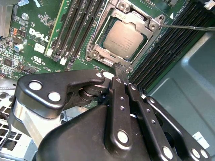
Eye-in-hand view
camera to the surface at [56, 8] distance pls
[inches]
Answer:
Approx. 6.2 inches
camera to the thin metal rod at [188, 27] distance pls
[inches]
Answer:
Approx. 5.0 inches
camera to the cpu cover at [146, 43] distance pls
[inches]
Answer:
Approx. 7.1 inches
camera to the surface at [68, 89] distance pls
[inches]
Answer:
Approx. 3.4 inches
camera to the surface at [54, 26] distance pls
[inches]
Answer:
Approx. 5.5 inches
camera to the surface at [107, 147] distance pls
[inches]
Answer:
Approx. 2.4 inches
